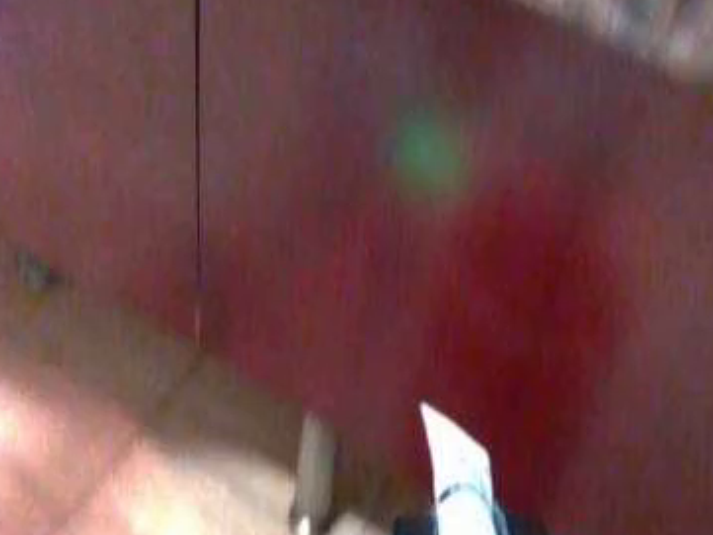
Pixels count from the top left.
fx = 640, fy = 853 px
the spot at (50,308) camera depth (cm) = 95.9
the spot at (287,358) depth from viewpoint (cm) = 63.8
closer: the spot at (125,498) or the spot at (328,372) = spot at (328,372)
camera range to the spot at (253,182) (cm) = 57.2
the spot at (392,119) z distance from camera (cm) = 48.8
